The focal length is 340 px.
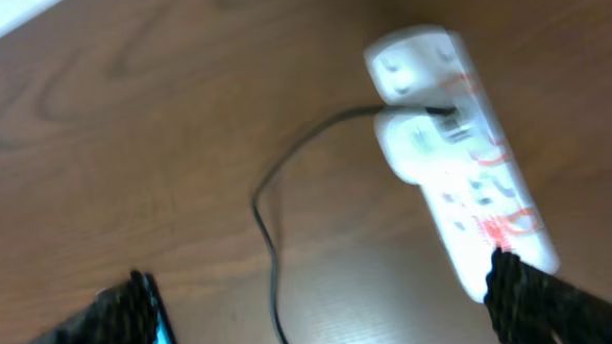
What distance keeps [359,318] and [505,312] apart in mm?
225

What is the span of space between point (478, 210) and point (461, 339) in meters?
0.112

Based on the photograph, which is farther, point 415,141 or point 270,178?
point 270,178

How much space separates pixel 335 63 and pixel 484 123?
0.137 m

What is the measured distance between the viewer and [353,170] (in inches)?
11.58

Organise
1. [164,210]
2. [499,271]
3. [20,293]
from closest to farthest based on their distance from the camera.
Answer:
[499,271], [164,210], [20,293]

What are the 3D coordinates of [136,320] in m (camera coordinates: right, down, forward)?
(-0.044, 0.039, 0.088)

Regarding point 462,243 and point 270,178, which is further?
point 270,178

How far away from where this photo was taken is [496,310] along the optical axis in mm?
90

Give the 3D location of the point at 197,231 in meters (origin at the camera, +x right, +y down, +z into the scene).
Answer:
(-0.105, 0.058, 0.330)

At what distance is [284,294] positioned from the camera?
309mm

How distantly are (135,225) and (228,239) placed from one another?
10.6 centimetres

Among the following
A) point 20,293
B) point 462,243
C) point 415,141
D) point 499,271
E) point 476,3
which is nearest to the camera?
point 499,271

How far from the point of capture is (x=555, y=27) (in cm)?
25.8

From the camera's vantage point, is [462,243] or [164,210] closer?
[462,243]

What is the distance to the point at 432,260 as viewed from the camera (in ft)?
0.913

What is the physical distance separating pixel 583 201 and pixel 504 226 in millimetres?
70

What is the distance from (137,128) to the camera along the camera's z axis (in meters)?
0.347

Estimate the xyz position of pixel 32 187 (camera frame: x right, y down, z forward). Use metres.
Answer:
(-0.308, 0.017, 0.380)

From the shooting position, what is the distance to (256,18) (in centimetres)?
31.6

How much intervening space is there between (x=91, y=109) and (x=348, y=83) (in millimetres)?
275

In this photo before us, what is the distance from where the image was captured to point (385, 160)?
0.288m

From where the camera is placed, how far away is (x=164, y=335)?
0.331 metres
